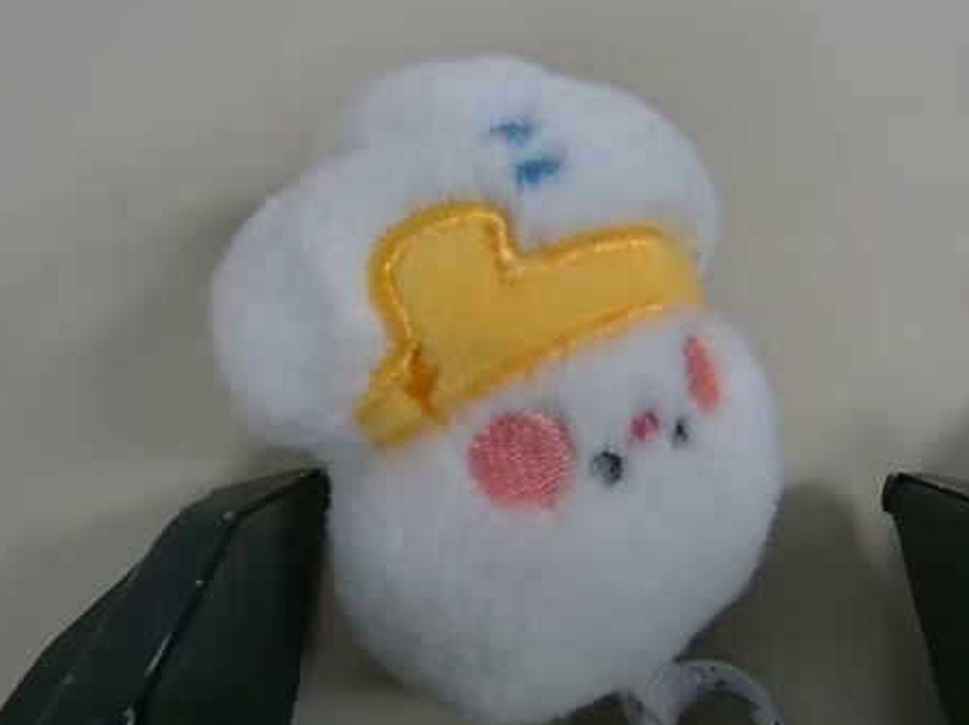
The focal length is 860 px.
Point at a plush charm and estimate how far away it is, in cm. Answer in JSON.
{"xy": [510, 370], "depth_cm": 8.5}
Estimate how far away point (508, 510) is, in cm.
8.1
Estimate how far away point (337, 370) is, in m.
0.09
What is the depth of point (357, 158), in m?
0.09
